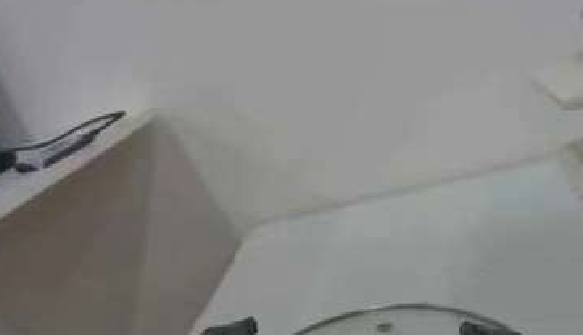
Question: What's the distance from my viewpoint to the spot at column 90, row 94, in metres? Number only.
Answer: 0.80

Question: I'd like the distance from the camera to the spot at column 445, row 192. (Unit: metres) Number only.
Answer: 0.67

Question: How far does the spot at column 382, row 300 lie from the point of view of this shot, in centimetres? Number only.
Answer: 50

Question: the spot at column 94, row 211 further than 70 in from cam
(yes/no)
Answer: no

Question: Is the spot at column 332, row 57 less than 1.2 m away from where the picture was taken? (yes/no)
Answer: yes

